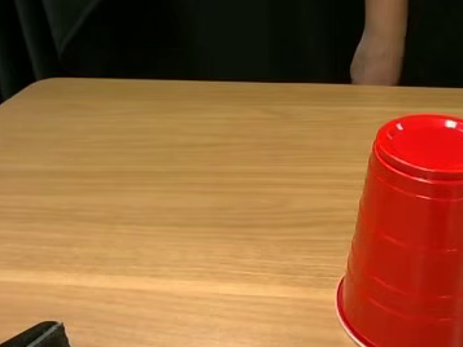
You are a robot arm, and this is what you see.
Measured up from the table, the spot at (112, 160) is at 0.0 centimeters.
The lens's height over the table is 23.0 centimeters.
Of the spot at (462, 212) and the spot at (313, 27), the spot at (462, 212) is higher.
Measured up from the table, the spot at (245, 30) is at 5.1 centimeters.
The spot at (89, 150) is 0.0 centimeters above the table.
